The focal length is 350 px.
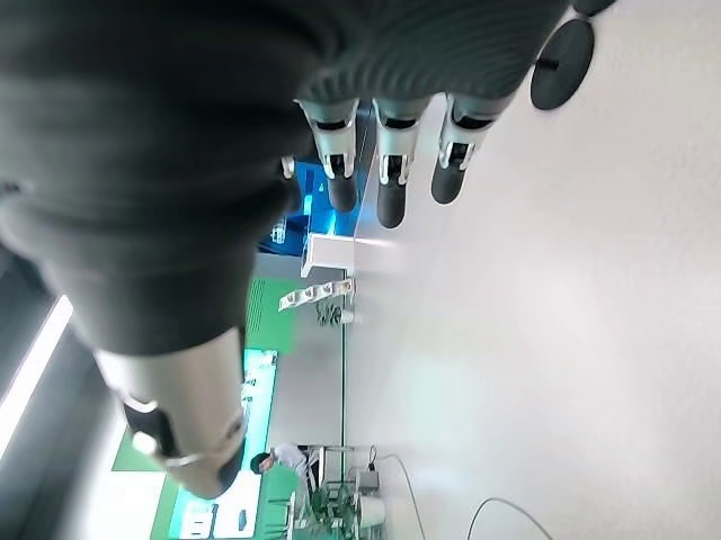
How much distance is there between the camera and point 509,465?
41.67 inches

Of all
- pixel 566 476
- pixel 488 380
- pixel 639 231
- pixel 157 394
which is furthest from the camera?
pixel 488 380

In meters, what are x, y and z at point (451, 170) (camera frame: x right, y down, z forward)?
(0.046, -0.050, 0.153)

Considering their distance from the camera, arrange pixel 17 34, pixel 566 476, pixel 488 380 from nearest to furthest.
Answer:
pixel 17 34 → pixel 566 476 → pixel 488 380

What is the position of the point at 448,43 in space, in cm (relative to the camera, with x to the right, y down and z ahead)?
(2.0, -4.6, 6.7)

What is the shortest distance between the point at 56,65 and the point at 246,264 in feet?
0.12

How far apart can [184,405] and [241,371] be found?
1.2cm

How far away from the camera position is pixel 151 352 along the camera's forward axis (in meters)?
0.06

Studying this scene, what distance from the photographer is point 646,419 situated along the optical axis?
660 mm

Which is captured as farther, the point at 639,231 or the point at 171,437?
the point at 639,231

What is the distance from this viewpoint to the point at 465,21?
6.4 centimetres

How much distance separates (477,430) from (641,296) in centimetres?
77.2

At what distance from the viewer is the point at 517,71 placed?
7.8cm

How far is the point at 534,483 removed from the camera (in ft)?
3.10

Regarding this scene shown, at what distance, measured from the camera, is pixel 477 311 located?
135.4 centimetres

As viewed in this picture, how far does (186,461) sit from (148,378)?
0.068ft

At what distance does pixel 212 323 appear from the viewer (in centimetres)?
6.2

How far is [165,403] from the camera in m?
0.07

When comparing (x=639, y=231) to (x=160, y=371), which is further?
(x=639, y=231)

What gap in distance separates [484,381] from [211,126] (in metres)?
1.35

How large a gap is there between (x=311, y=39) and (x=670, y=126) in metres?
0.88

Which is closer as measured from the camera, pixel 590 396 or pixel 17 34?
pixel 17 34

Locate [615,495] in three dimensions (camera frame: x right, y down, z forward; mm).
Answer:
(542, 416, 708)
